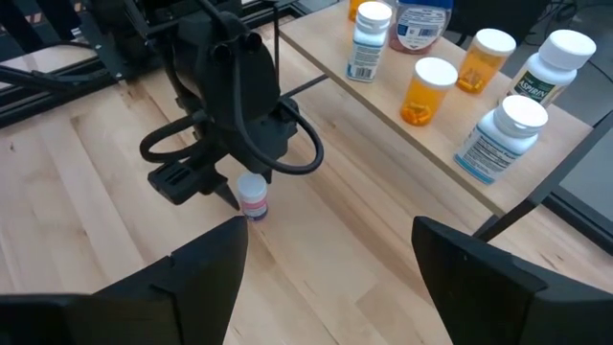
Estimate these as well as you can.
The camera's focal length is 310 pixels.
remaining end effector advance to the blue-topped bottle near (422,19)? A rough figure will do.
352 mm

How much do the fingers need to go left or right to get in line with the blue-topped bottle near (422,19)? A rough figure will do.
Right: 144 mm

Along the line the hand is pointing, how far ahead of the fingertips does the white cap near (567,51) lie? A rough figure will do.
240 mm

How far is the white bottle near (503,137) from the end effector fingertips? A rough figure will do.
252 mm

the move, not forward, that aims the claw at the white cap near (567,51)? A rough figure will do.
Right: 255 mm, up: 63 mm

